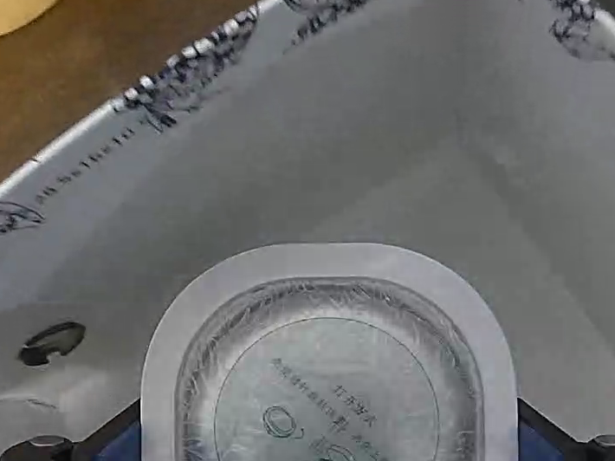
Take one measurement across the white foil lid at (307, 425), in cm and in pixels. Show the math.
Physical span ≈ 7.7 cm
Opposite edges: (140, 425), (518, 425)
Span in pixels = 518 - 140 = 378 px
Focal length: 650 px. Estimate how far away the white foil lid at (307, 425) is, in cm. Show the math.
Depth = focal length * physical span / span in pixels = 650 * 7.7 / 378 = 13.2 cm
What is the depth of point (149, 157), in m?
0.10
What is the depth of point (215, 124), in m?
0.11
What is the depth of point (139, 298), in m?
0.15
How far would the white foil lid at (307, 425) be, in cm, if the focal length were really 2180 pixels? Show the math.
Depth = focal length * physical span / span in pixels = 2180 * 7.7 / 378 = 44.4 cm
